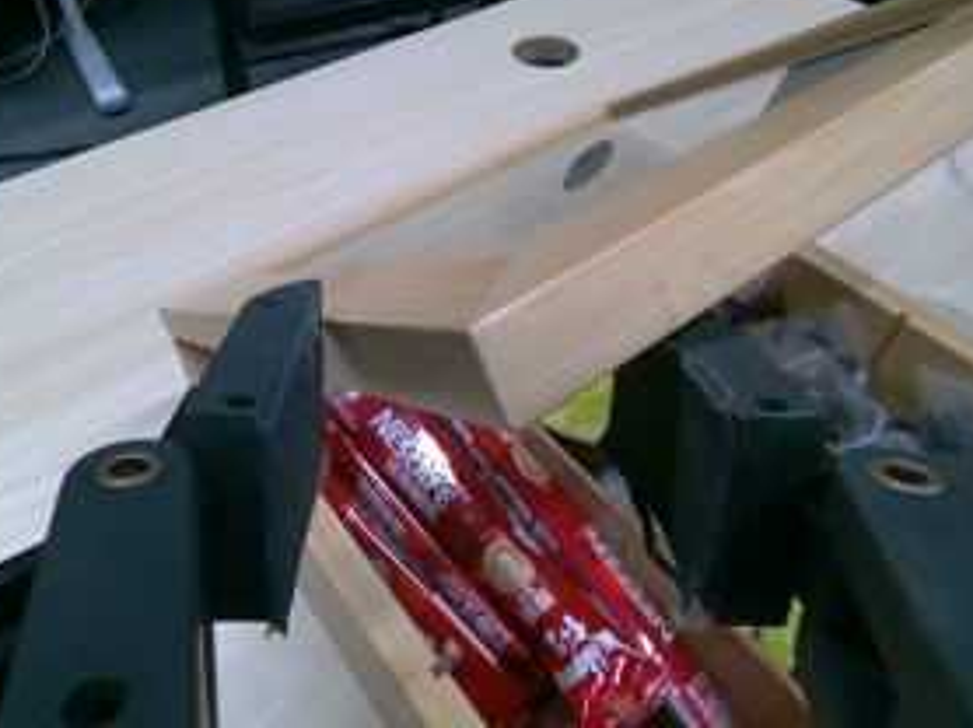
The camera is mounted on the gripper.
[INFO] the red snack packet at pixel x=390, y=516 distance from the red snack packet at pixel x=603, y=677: 3 inches.
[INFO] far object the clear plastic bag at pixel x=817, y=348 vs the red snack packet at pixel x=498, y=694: The clear plastic bag.
